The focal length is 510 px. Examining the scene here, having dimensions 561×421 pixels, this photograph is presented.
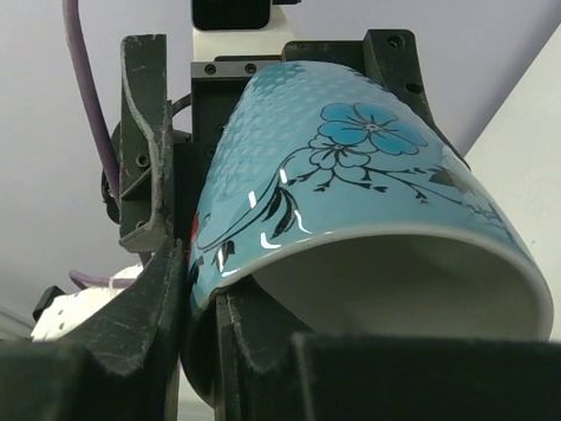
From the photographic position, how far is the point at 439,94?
72.9cm

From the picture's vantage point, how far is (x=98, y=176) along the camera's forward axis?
26.59 inches

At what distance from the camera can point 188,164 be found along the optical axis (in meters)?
0.22

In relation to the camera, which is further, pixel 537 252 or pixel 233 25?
pixel 537 252

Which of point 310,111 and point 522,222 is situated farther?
point 522,222

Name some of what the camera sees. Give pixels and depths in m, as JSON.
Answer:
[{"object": "blue flowered mug", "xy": [350, 179], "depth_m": 0.111}]

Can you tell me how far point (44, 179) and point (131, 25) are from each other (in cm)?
23.9

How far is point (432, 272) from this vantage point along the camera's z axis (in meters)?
0.15

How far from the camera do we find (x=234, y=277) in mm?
103

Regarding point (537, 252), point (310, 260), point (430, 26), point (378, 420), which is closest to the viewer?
point (378, 420)

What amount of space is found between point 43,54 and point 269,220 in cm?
62.6

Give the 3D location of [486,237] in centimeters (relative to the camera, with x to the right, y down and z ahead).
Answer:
(4.0, 0.5, 10.7)

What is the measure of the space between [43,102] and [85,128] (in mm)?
64

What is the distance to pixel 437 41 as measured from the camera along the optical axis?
0.70 meters

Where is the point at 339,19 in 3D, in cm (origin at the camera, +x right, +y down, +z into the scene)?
(7.5, -24.8, 67.3)

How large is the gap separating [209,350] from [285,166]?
0.04 m

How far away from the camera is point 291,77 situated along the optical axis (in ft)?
0.53

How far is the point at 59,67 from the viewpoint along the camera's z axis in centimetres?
62.4
